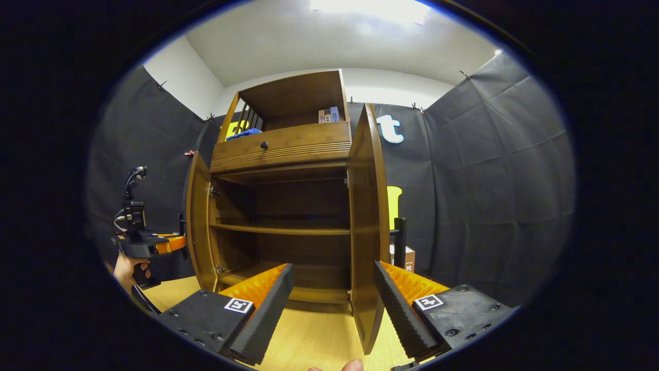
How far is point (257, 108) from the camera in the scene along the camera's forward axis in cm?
85.7

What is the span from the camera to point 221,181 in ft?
1.93

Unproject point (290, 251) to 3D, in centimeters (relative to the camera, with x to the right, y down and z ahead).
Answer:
(-21.8, 37.5, 81.1)

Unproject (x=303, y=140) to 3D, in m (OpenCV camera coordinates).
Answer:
(-0.088, -0.177, 0.504)

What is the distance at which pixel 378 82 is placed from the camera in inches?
56.33

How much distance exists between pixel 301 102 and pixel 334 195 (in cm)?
64.5

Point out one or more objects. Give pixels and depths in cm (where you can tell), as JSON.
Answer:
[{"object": "tabletop", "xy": [314, 340]}, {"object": "shoe cabinet", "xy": [288, 149], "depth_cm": 50.5}]

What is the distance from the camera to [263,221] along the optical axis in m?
0.82

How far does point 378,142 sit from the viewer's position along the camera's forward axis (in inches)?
7.18

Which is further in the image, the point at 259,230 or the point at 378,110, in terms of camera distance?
the point at 378,110

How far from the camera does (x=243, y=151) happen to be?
20.90 inches

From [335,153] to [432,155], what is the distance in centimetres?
89.2

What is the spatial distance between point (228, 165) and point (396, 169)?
0.94 meters

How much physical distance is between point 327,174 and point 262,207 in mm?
467

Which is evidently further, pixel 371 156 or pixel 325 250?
pixel 325 250

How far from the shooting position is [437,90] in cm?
136.8

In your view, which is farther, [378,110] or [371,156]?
[378,110]

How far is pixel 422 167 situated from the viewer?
3.240 feet
